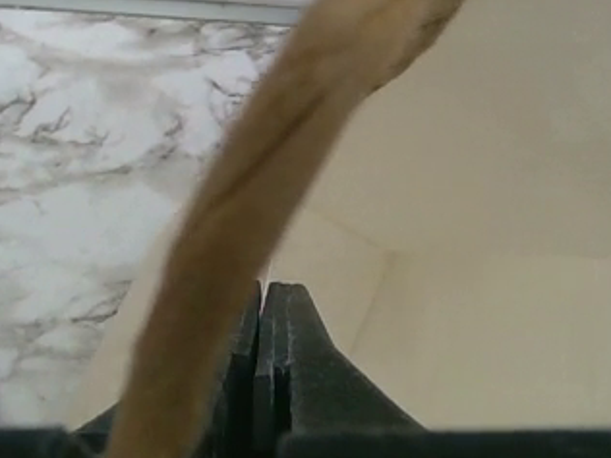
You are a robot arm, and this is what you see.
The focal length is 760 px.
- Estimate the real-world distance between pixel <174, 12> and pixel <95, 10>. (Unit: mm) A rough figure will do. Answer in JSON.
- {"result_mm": 60}
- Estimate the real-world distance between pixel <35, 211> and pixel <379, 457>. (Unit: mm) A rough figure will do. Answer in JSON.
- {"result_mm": 502}
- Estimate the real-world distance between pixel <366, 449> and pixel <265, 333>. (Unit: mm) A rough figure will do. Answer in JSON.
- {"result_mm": 79}
